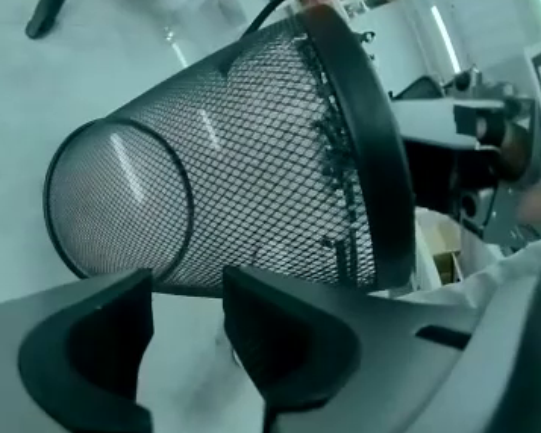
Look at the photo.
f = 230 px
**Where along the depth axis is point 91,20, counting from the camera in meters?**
0.180 metres

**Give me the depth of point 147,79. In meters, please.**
0.286 metres

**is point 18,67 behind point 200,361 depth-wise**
no

